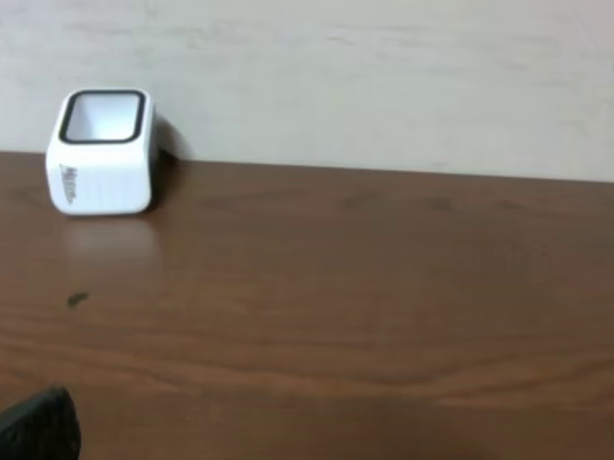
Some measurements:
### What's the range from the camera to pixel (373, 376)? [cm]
About 33.3 centimetres.

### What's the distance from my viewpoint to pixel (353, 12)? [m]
About 0.517 metres.

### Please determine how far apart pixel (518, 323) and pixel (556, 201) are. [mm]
About 221 millimetres.

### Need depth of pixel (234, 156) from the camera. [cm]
About 60.5 centimetres.

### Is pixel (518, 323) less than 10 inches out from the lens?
No.

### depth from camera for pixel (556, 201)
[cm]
About 54.4 centimetres.

